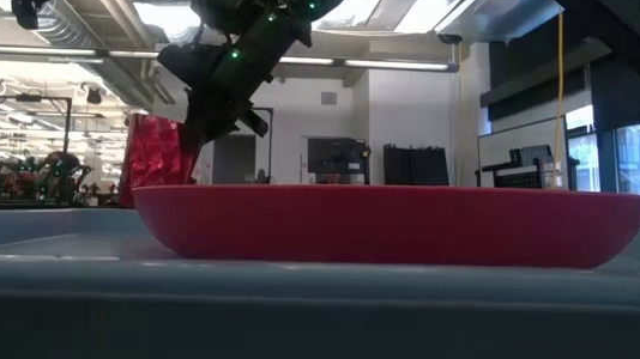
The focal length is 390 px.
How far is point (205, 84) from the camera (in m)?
0.42
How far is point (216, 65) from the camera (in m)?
0.49
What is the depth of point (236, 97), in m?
0.47
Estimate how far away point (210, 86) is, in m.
0.43
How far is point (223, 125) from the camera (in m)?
0.49
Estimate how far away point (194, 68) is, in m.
0.41
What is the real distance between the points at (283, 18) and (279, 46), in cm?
3.1
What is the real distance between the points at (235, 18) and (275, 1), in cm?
6.1
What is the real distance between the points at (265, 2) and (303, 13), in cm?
5.2
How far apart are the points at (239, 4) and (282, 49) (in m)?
0.07
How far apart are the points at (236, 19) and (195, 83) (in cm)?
12.5
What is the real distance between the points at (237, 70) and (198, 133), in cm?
9.0
